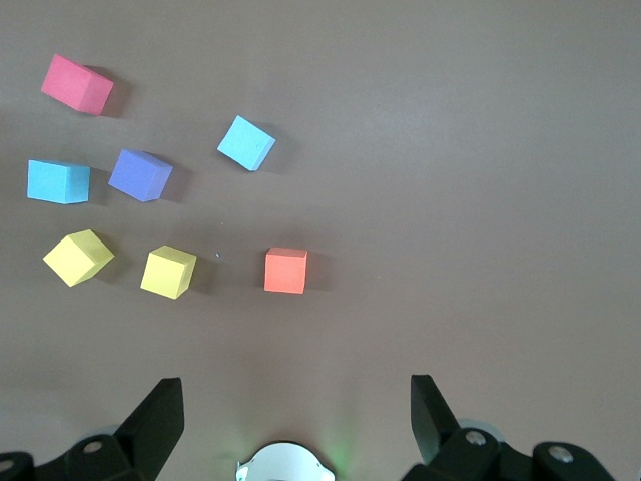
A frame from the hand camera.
[request] Which would a vertical shutter slit moving right-to-left across the frame expose last, the blue block seen at (245,144) or the purple block seen at (141,175)?
[reply] the purple block
[request] Would the yellow cube seen at (170,266) be cut away before the middle if you cropped the photo bit by bit from its right side?
[reply] no
[request] If image x increased to the left instead, would the x of the purple block seen at (141,175) minus the x of the blue block seen at (245,144) be positive or negative?
[reply] positive
[request] If the orange cube seen at (285,265) tows the yellow cube seen at (170,266) behind it, which way is the pair heading in the image, right or left?
[reply] right
